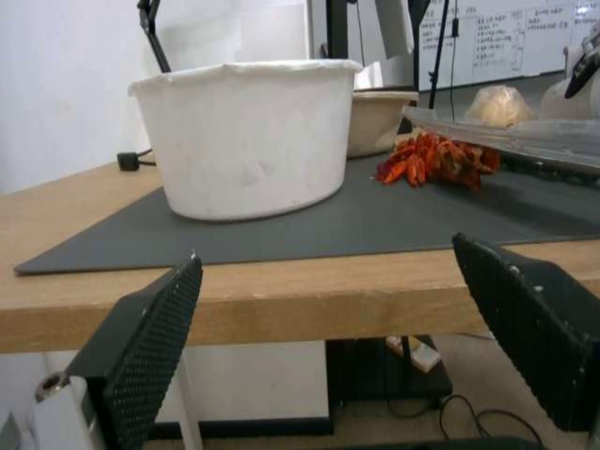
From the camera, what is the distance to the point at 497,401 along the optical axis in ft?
3.485

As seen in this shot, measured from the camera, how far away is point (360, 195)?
11.45 inches

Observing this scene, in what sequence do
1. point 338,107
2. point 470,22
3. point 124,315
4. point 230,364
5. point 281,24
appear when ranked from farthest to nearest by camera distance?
1. point 470,22
2. point 230,364
3. point 281,24
4. point 338,107
5. point 124,315

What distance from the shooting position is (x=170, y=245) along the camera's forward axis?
226mm

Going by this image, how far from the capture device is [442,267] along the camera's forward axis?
156 millimetres

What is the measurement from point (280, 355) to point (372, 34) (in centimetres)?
212.1

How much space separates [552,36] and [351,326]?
298.3 centimetres

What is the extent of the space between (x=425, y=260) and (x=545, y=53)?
9.592 feet

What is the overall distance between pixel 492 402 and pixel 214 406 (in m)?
0.974

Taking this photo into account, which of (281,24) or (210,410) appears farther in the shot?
(210,410)

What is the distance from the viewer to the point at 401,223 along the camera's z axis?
0.214 meters

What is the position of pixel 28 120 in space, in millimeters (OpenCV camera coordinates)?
(-770, -226, 858)

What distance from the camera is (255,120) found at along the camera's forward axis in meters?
0.232

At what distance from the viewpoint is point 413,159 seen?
1.095ft

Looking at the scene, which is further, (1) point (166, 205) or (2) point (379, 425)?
(2) point (379, 425)

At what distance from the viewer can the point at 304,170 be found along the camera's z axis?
262 mm

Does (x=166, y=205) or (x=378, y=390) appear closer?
(x=166, y=205)

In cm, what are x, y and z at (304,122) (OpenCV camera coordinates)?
(0.5, -6.4, 24.8)

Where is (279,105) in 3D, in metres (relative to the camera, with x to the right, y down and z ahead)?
(-0.015, -0.069, 0.234)

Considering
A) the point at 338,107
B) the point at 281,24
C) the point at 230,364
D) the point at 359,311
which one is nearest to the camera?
the point at 359,311

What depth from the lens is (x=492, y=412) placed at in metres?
1.026

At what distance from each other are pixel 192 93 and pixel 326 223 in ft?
0.407

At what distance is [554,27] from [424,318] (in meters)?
2.971
